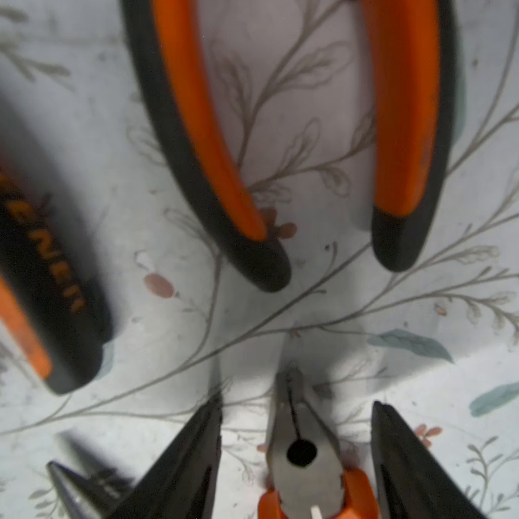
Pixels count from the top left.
What left-right and up-down translation of the end effector aligns it with the orange pliers near (408, 26), leaving depth alone in inches? A rough figure will do.
Answer:
Right: 1 inch, up: 4 inches
